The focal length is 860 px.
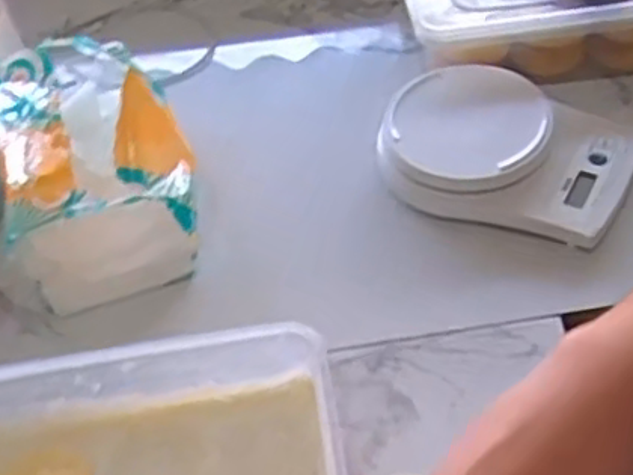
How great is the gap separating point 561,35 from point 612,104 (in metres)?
0.076

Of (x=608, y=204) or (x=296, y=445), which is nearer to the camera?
(x=296, y=445)

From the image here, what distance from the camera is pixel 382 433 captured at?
53.2 cm

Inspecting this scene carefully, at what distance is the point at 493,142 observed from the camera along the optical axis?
0.616 meters

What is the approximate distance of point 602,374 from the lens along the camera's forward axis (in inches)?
12.30

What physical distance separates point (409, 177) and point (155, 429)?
9.46 inches

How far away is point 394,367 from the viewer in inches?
22.04

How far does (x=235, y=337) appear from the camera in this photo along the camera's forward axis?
20.51 inches

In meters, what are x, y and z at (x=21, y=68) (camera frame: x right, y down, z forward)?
(-0.208, -0.122, 0.674)

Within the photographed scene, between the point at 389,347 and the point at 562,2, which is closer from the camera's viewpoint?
the point at 389,347

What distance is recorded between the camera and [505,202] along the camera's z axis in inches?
23.51

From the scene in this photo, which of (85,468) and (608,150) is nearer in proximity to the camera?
(85,468)

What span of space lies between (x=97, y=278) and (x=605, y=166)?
0.367 m

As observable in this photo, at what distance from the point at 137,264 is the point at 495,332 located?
0.249m

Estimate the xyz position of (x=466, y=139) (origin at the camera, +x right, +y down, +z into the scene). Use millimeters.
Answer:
(110, -72, 622)

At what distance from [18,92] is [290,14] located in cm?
26.9

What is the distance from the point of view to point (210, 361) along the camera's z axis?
53.0 cm

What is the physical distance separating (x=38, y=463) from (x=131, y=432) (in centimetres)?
5.3

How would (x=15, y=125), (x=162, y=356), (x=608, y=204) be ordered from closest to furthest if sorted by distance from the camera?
(x=162, y=356)
(x=608, y=204)
(x=15, y=125)

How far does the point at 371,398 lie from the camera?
1.797ft

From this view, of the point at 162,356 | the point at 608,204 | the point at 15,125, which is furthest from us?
the point at 15,125

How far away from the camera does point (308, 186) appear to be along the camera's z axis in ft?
2.289

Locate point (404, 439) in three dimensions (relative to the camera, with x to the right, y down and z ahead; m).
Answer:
(0.055, 0.123, 0.526)
